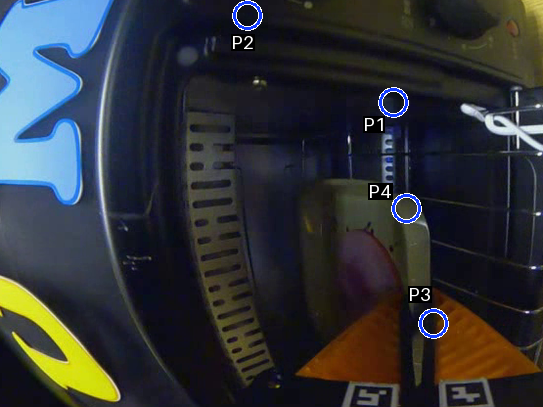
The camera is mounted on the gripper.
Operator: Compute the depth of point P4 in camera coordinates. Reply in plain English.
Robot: 5.1 inches, roughly.
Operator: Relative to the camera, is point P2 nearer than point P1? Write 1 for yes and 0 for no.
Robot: 1
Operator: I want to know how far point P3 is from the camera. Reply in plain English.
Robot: I'd estimate 4.0 inches.
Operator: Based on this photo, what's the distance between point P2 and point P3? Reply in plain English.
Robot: Looks like 5.3 inches.
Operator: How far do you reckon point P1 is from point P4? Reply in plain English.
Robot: Roughly 2.1 inches in a straight line.
